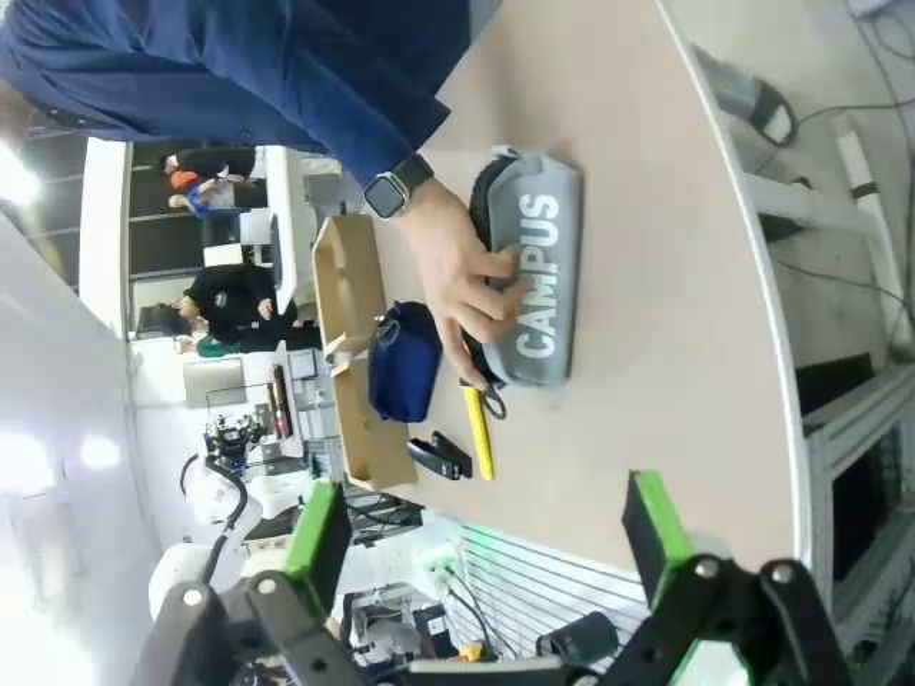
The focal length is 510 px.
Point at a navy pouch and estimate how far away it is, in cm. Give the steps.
Location: (403, 365)
Endpoints: (367, 352), (438, 370)
Apparent size = √((438 - 367)² + (370 - 352)²) = 73 px
Actual size ≈ 10.8 cm
Depth = focal length · actual size / apparent size = 510 · 10.8 / 73 = 75.5 cm
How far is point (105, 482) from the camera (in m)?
3.705
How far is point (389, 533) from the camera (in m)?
2.653
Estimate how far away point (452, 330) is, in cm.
48.1
